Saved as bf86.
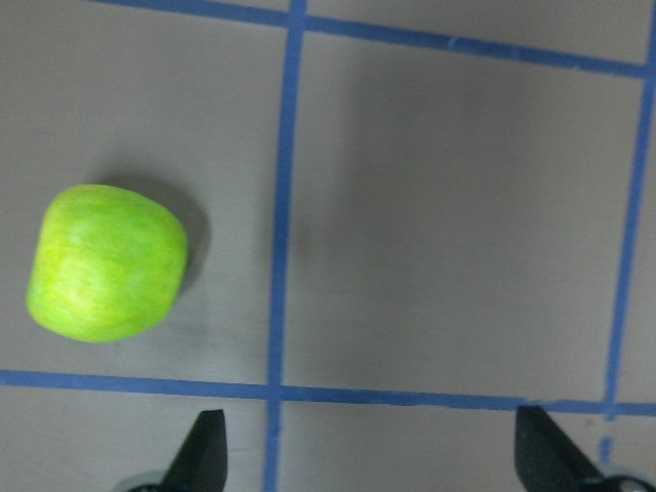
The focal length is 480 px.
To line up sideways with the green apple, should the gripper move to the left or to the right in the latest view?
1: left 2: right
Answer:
1
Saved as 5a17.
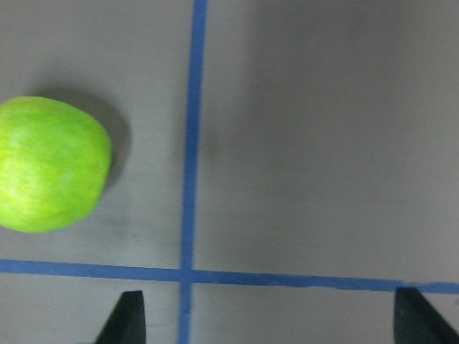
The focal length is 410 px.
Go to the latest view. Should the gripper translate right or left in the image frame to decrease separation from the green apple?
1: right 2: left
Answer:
2
